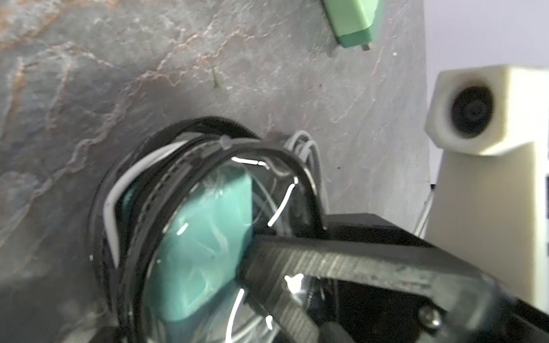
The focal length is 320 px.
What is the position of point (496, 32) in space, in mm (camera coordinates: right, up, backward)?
(313, 191, -535)

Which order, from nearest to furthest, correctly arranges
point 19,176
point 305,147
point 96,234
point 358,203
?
point 19,176
point 96,234
point 305,147
point 358,203

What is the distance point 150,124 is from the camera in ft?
0.385

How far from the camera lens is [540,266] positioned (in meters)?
0.111

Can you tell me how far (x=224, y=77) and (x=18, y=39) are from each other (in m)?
0.089

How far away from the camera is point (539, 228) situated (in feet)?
0.370

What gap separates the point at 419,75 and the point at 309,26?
353 mm

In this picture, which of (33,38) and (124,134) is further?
(124,134)

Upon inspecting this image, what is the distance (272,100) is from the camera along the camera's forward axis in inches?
7.47

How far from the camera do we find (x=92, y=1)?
0.313ft

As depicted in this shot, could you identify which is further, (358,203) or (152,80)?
(358,203)

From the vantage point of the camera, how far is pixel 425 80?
1.828 ft

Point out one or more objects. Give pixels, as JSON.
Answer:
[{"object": "teal adapter", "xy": [198, 256]}]

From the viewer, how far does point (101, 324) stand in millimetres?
103

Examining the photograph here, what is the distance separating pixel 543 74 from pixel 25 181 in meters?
0.154

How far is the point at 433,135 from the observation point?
0.438ft

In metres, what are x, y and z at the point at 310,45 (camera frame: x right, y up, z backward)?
(0.022, 0.081, -0.227)
